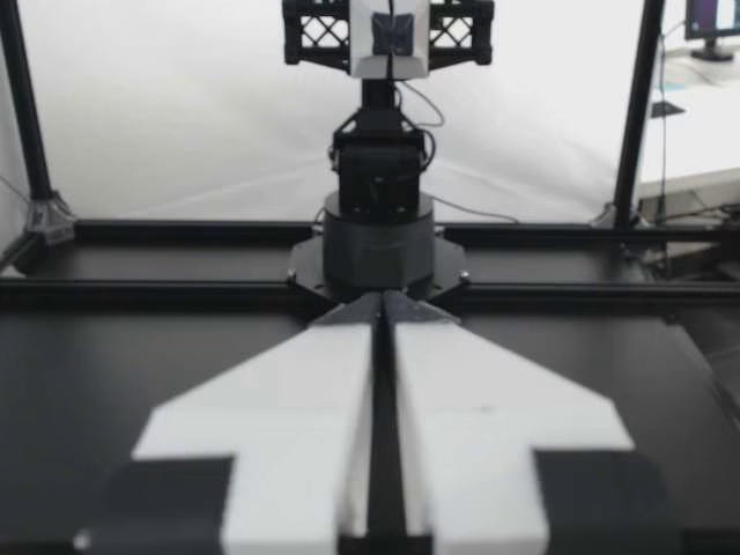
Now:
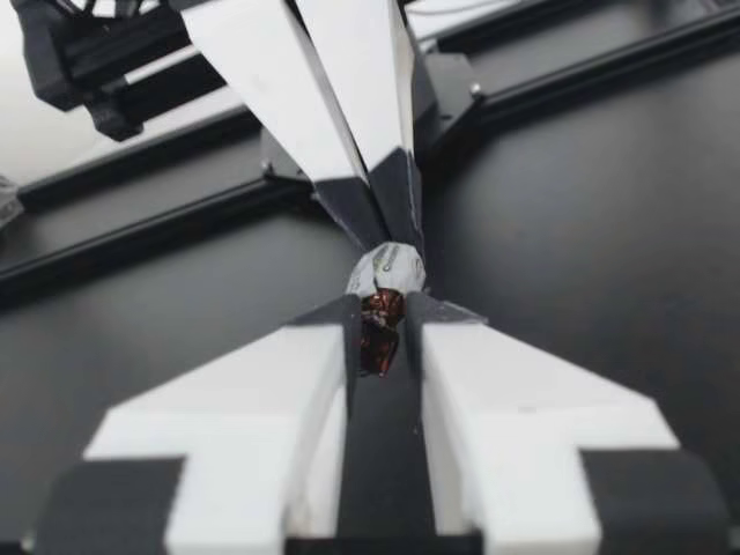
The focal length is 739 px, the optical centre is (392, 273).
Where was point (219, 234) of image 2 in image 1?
[235, 312]
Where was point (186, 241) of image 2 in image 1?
[207, 308]
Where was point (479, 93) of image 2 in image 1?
[466, 278]
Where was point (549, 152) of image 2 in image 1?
[505, 338]
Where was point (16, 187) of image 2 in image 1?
[76, 218]
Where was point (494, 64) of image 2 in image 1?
[483, 261]
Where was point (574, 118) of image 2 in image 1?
[529, 321]
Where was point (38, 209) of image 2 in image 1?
[83, 242]
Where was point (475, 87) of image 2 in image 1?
[464, 273]
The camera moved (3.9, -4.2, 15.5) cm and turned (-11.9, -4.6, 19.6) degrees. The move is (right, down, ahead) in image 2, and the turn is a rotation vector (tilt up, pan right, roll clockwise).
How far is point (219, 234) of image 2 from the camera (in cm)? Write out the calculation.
In image 1: (235, 312)
Lens distortion: small
Without the rotation = (235, 312) rotated by (11.9, 4.6, -19.6) degrees = (291, 201)
Shift in x = 291 - 219 = 72 px
Pixels from centre = 291 - 392 = -101 px
Depth = (focal length * move right - pixels from centre * move ahead) / shift = (739 * 3.9 - (-101) * 15.5) / 72 = (2882.1 - (-1565.5)) / 72 = 4447.6 / 72 = 61.8 cm
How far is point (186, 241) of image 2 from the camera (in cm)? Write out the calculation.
In image 1: (207, 308)
Lens distortion: small
Without the rotation = (207, 308) rotated by (11.9, 4.6, -19.6) degrees = (264, 207)
Shift in x = 264 - 186 = 78 px
Pixels from centre = 264 - 392 = -128 px
Depth = (focal length * move right - pixels from centre * move ahead) / shift = (739 * 3.9 - (-128) * 15.5) / 78 = (2882.1 - (-1984)) / 78 = 4866.1 / 78 = 62.4 cm
